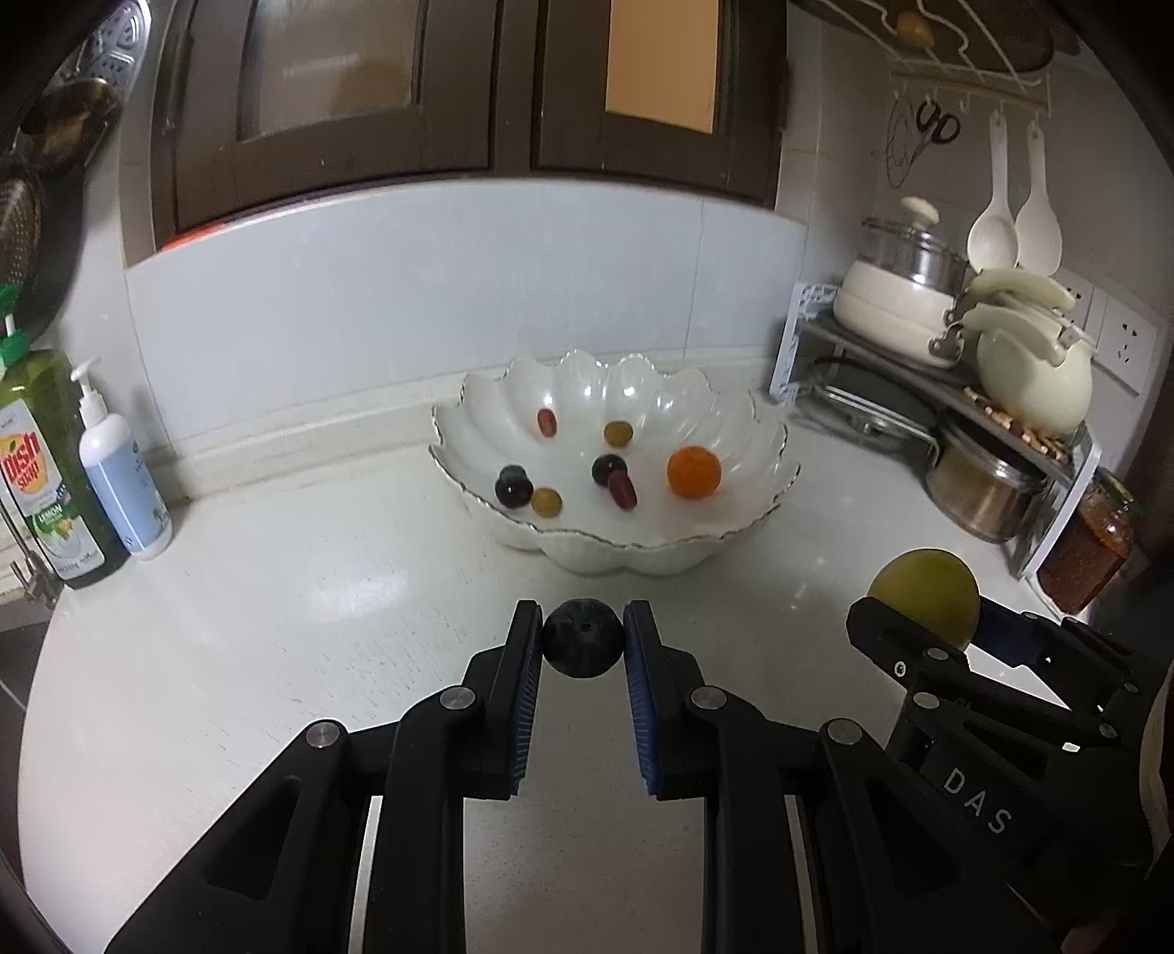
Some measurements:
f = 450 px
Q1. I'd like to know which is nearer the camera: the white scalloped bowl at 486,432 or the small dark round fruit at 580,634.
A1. It looks like the small dark round fruit is nearer.

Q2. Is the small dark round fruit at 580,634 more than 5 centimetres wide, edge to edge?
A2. No.

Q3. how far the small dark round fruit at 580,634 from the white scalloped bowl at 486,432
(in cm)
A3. The distance is about 30.4 centimetres.

